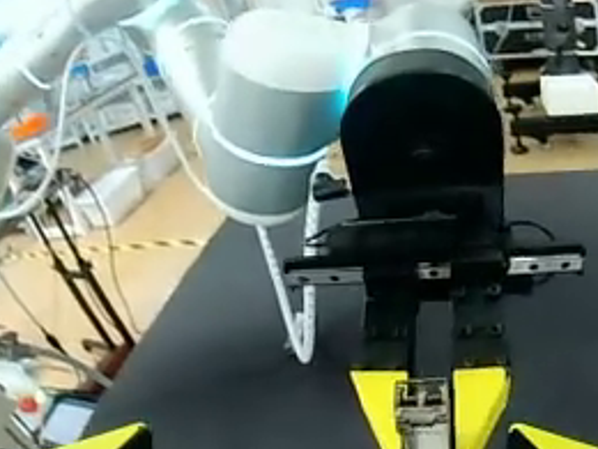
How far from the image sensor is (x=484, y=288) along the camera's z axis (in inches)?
7.60

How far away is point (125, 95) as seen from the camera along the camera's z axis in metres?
4.539

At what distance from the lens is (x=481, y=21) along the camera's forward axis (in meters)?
2.864

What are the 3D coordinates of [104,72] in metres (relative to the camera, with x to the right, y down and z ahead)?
(-1.996, -1.563, 4.521)

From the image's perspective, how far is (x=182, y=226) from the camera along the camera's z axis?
2701 millimetres

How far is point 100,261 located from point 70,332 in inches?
24.83

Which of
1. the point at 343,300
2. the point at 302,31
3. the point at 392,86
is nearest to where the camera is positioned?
the point at 392,86

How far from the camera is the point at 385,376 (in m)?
0.175

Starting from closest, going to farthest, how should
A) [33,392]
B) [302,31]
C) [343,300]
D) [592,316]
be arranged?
[302,31], [592,316], [343,300], [33,392]

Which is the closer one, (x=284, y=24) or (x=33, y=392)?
(x=284, y=24)

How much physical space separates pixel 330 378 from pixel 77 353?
6.133 ft

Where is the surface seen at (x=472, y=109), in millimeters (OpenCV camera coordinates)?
(71, -49, 189)

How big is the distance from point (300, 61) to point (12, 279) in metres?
3.281

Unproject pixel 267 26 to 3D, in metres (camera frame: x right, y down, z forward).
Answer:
(-0.025, -0.143, 0.331)

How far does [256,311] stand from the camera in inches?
21.96

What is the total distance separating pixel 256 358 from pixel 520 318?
27.1 cm

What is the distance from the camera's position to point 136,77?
3818mm

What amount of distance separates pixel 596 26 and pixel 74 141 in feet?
17.101

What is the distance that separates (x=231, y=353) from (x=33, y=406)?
1.141 ft

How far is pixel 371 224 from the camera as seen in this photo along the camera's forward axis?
8.56 inches

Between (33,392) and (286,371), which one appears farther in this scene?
(33,392)

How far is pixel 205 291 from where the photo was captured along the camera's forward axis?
627mm

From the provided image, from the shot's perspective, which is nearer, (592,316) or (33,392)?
(592,316)
